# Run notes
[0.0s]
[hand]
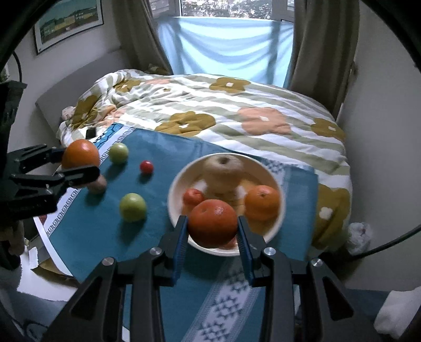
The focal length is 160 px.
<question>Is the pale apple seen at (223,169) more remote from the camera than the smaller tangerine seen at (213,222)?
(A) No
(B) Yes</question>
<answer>B</answer>
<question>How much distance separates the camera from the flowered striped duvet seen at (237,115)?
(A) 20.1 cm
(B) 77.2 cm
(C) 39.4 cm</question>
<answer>B</answer>
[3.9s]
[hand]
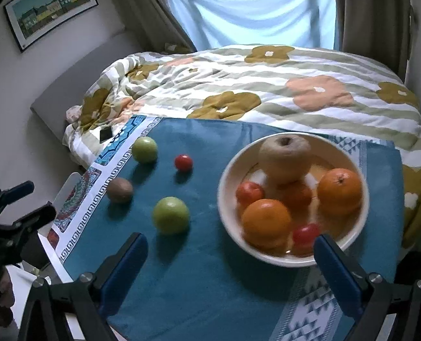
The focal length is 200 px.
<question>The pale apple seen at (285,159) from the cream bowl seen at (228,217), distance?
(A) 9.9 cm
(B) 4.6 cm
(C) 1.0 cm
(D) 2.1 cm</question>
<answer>A</answer>
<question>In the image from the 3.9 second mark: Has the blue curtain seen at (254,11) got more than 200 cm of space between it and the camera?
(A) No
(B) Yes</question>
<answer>A</answer>
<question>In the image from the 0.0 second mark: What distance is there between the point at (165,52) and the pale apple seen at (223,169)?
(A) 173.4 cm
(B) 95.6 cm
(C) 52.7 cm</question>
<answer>A</answer>
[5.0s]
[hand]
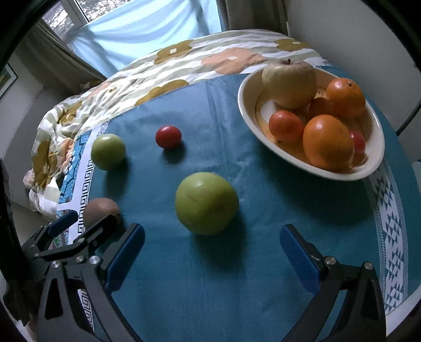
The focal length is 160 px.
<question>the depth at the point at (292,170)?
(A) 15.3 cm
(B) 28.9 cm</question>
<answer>A</answer>
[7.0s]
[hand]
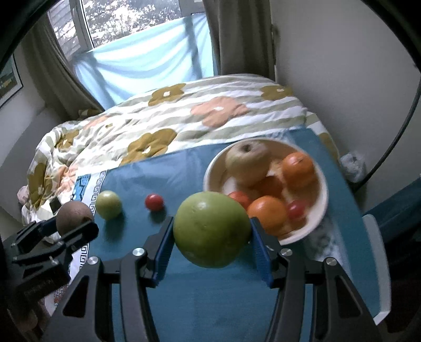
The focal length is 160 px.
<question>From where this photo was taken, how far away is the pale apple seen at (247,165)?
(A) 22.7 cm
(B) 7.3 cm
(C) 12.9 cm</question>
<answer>A</answer>
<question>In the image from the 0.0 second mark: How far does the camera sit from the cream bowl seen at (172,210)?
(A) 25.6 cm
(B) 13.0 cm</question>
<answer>A</answer>
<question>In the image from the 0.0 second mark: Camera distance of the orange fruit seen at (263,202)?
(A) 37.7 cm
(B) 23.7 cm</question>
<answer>B</answer>
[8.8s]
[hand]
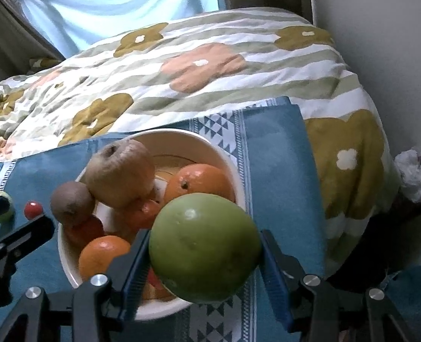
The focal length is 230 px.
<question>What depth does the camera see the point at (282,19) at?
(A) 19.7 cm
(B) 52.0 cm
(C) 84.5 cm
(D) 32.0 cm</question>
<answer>C</answer>
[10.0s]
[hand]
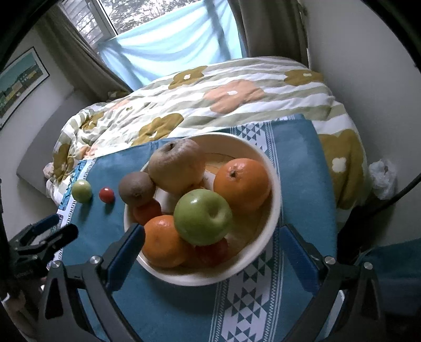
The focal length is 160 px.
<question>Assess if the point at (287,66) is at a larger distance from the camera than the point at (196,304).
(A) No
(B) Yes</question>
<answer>B</answer>
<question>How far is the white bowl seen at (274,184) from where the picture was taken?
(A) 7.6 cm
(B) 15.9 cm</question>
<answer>B</answer>
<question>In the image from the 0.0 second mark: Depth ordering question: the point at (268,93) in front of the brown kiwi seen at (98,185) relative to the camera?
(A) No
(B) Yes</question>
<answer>A</answer>
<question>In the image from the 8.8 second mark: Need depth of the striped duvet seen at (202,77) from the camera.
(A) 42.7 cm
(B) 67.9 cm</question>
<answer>B</answer>
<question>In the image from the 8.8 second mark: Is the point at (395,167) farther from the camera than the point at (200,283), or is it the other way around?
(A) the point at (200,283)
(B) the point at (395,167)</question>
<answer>B</answer>
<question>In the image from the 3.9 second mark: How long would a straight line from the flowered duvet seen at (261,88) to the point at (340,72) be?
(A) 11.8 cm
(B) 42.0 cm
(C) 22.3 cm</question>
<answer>B</answer>
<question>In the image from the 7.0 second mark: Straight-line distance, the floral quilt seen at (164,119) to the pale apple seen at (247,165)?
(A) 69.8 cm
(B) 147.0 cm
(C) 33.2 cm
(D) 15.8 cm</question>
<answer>A</answer>
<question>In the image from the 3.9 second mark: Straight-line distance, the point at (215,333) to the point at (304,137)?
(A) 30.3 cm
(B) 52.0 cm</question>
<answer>A</answer>
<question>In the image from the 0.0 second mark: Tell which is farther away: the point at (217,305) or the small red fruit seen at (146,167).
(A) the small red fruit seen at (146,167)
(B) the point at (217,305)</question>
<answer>A</answer>
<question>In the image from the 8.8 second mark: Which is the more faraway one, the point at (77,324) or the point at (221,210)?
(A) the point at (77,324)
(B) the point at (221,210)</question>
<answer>B</answer>
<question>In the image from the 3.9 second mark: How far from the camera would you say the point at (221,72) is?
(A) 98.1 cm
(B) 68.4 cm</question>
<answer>A</answer>
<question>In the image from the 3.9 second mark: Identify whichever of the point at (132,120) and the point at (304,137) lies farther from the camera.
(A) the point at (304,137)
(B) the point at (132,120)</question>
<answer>B</answer>
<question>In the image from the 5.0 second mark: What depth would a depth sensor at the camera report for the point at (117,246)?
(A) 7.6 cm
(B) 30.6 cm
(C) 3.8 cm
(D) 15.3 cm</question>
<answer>A</answer>
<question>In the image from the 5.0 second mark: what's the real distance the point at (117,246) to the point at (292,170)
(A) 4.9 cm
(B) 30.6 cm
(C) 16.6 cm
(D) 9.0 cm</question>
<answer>C</answer>
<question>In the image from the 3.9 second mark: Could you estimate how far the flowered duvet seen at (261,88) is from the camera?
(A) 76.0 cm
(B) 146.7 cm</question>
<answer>A</answer>
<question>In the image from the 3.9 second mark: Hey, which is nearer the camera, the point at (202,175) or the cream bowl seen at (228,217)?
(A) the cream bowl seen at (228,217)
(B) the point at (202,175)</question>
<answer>A</answer>
